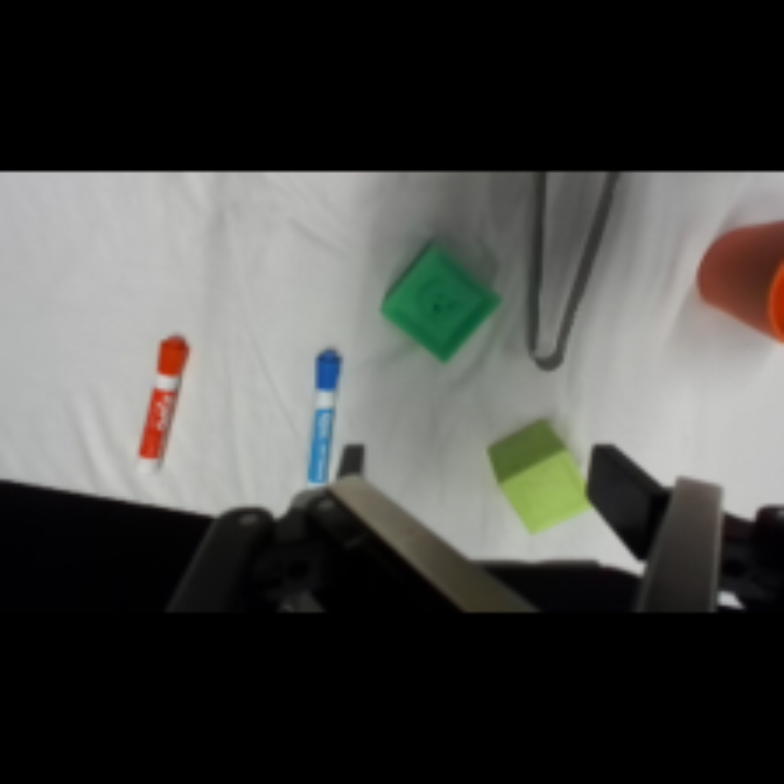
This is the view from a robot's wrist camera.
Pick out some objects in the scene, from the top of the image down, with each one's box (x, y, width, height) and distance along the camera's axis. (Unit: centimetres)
orange cup: [696, 220, 88, 123]; 26.9 cm
green block: [382, 245, 118, 115]; 27.2 cm
red marker: [136, 336, 53, 136]; 32.8 cm
blue marker: [308, 350, 32, 136]; 32.4 cm
green block: [490, 420, 102, 112]; 31.5 cm

